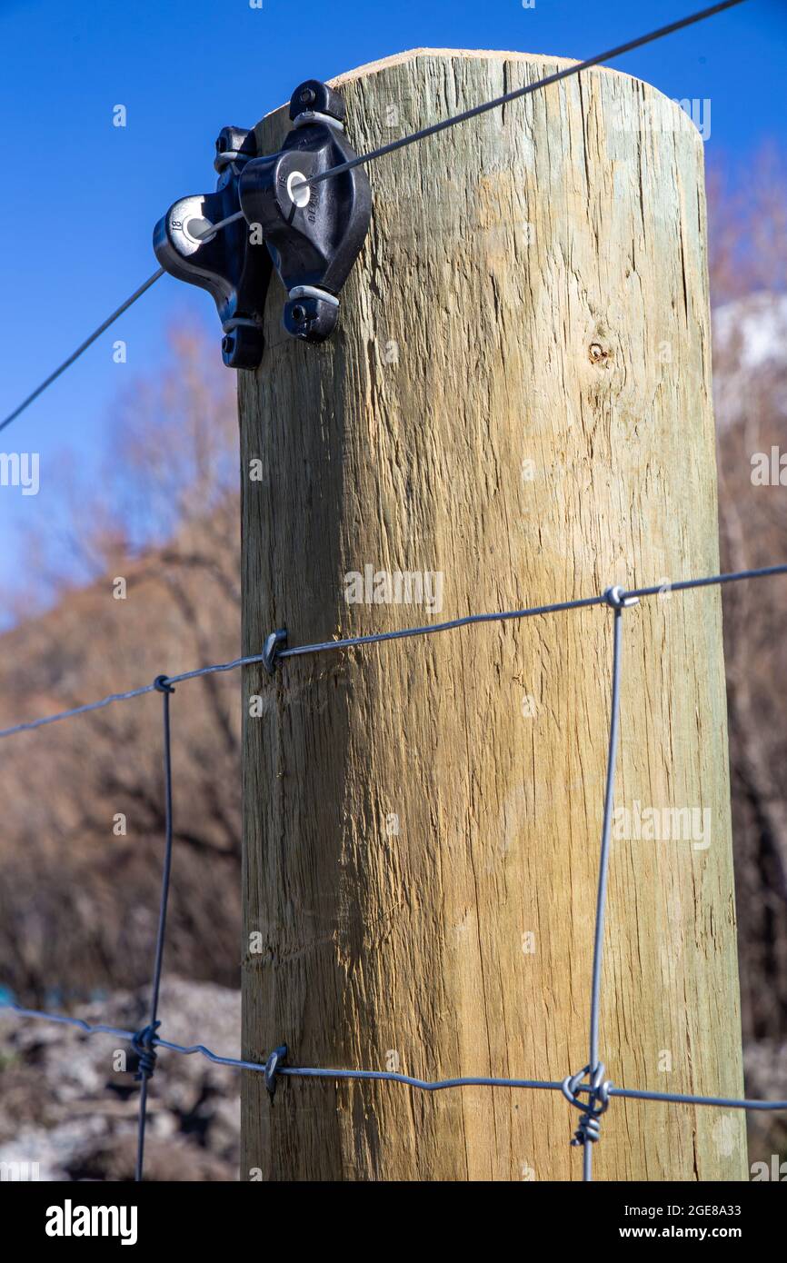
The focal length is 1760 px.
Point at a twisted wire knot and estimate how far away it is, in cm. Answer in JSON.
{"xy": [590, 1104], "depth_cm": 68.9}
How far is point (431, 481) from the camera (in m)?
0.740
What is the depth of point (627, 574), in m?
0.738
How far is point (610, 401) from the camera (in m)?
0.742
